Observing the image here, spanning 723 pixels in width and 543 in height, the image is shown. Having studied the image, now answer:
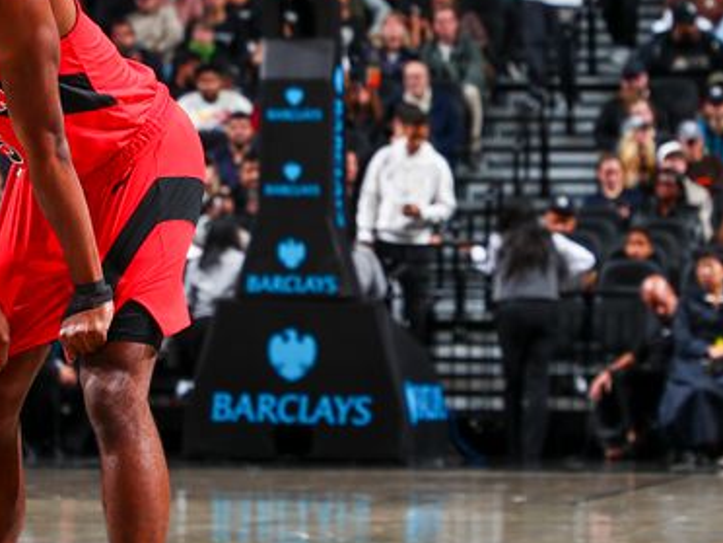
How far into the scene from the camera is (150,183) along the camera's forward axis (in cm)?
555

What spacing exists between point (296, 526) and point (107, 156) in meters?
4.98

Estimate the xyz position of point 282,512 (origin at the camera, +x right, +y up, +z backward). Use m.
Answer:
(-0.34, -1.05, -11.09)

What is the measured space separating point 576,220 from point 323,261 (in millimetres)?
2666

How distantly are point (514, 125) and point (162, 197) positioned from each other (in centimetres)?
1525

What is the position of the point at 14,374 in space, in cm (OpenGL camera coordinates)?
(-74, -22, -546)

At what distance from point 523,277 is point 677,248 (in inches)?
57.4

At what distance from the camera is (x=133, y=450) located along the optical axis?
5.35 m

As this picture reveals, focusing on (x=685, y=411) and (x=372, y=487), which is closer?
(x=372, y=487)

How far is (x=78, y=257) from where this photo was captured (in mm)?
5208

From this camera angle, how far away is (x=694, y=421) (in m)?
15.4

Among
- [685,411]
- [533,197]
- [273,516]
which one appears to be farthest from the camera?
[533,197]

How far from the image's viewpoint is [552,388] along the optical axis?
17.2 m

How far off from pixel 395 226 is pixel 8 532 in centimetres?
1160

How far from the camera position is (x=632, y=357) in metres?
15.8

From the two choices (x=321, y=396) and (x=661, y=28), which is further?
(x=661, y=28)

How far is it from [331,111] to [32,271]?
9.98m

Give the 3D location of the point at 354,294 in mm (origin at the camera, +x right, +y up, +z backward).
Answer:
(-41, -139, -15260)

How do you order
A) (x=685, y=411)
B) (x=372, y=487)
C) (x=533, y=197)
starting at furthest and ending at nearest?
(x=533, y=197)
(x=685, y=411)
(x=372, y=487)

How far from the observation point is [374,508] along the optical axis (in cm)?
1137

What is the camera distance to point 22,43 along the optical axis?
511 centimetres

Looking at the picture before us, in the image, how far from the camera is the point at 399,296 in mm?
17273

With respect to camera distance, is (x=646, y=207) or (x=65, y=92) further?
(x=646, y=207)
